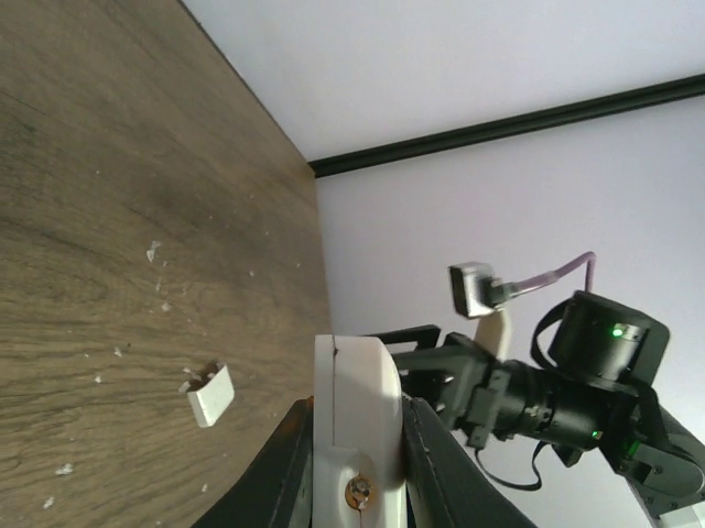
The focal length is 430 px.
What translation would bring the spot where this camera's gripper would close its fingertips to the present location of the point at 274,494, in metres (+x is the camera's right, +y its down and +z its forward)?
(-0.012, -0.004, -0.036)

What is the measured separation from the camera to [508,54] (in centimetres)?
66.4

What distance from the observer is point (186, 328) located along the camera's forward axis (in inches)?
14.45

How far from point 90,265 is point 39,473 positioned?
122mm

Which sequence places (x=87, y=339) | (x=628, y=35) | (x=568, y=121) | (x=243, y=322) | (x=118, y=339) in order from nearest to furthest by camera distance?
(x=87, y=339) → (x=118, y=339) → (x=243, y=322) → (x=628, y=35) → (x=568, y=121)

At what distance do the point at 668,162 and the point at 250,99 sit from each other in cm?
74.6

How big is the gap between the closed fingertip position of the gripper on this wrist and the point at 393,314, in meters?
0.74

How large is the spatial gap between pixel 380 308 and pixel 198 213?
48.6 cm

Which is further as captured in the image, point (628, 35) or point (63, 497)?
point (628, 35)

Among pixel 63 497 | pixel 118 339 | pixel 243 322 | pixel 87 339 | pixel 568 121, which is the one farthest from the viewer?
pixel 568 121

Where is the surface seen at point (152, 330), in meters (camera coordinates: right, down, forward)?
(-0.154, 0.047, 0.324)

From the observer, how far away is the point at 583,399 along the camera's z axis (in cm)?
33.4

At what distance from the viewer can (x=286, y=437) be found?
0.243 feet

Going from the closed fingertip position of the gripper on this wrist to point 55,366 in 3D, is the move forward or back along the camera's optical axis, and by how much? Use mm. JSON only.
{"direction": "forward", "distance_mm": 145}

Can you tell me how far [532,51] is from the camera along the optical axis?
666 millimetres

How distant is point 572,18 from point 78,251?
68.1cm

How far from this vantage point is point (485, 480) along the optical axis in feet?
0.20

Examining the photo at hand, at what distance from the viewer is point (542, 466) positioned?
0.73 meters

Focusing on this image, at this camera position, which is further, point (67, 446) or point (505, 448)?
point (505, 448)

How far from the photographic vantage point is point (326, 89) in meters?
0.69

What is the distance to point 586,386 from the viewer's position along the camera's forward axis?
336 millimetres

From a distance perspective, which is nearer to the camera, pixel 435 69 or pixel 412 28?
pixel 412 28

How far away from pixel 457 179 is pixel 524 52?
263mm

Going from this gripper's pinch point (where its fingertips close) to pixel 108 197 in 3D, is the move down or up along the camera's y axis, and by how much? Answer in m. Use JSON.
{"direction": "up", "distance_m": 0.085}

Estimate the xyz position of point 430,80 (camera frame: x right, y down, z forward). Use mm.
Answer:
(120, -308, 707)

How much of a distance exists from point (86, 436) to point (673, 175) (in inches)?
37.20

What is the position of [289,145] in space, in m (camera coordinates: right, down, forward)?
(-0.117, -0.211, 0.745)
